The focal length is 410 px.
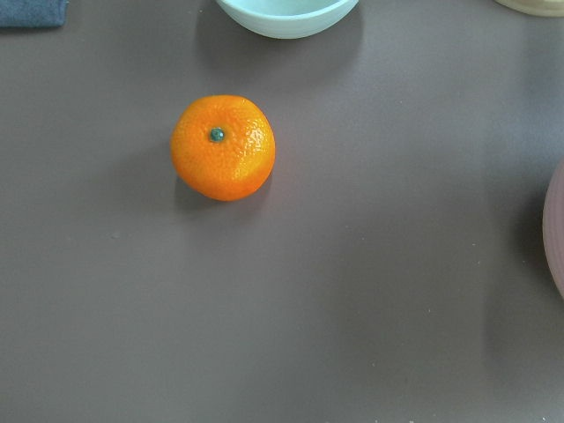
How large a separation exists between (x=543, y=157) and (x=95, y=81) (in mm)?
355

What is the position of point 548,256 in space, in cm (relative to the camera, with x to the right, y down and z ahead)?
(15.5, 2.7, 23.7)

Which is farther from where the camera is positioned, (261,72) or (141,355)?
(261,72)

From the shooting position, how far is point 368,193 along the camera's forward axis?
0.996ft

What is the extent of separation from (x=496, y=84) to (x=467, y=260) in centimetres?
13.9

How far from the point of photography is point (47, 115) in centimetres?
33.3

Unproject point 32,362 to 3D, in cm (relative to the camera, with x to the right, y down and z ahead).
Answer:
(-18.2, 11.0, 29.4)

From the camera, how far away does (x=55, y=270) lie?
0.306m

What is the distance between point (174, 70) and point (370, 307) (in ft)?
0.792

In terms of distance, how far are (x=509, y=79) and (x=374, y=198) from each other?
142 mm

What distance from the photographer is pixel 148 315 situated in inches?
11.63

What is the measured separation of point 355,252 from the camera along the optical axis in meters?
0.296

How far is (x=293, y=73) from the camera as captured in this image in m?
0.327

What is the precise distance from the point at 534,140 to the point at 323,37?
0.180 m

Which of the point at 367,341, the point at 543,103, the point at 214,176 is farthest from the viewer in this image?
the point at 543,103

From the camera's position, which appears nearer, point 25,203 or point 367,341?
point 367,341

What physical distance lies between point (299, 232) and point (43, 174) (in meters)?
0.207

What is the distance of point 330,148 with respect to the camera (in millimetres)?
312

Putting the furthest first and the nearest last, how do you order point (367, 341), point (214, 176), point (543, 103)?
point (543, 103) > point (367, 341) > point (214, 176)

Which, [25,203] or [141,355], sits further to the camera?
[25,203]

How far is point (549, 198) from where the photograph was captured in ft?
0.771

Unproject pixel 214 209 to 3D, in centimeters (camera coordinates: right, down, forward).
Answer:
(-5.2, -0.1, 30.8)

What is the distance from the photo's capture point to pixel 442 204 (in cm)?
29.8
